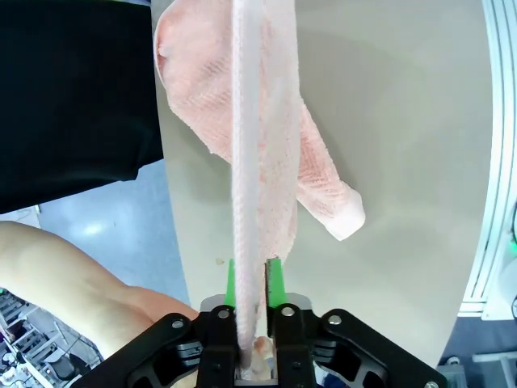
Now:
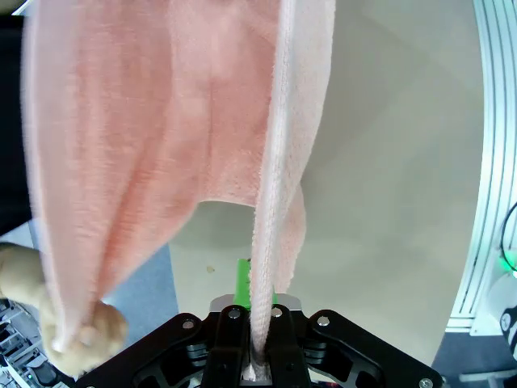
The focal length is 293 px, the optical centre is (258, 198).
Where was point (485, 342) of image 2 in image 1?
[497, 324]
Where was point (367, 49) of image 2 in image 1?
[369, 32]
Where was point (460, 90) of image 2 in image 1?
[468, 73]
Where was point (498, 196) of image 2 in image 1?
[508, 180]
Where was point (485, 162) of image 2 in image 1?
[495, 145]
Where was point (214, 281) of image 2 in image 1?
[224, 273]
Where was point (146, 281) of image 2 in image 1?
[159, 270]
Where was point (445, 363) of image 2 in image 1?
[458, 344]
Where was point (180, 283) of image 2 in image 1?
[190, 275]
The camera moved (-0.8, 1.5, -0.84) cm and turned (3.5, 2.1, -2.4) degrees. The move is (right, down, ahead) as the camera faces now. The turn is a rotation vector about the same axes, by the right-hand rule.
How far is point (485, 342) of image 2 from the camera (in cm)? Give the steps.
In image 1: (497, 324)
Lens distortion: too large to triangulate
Estimated depth ≈ 122.7 cm
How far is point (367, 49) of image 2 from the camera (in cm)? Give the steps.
In image 1: (369, 32)
Lens distortion: too large to triangulate
Estimated depth ≈ 40.2 cm
